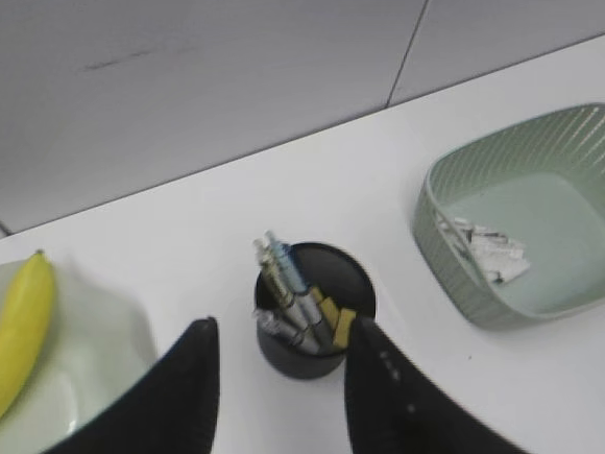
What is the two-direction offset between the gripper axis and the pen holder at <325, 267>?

Right 3.5 centimeters and down 9.1 centimeters

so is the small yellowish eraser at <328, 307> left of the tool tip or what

No

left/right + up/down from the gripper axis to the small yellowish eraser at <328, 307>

Right 3.9 centimeters and down 12.8 centimeters

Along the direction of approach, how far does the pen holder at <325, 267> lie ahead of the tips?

23.4 centimeters

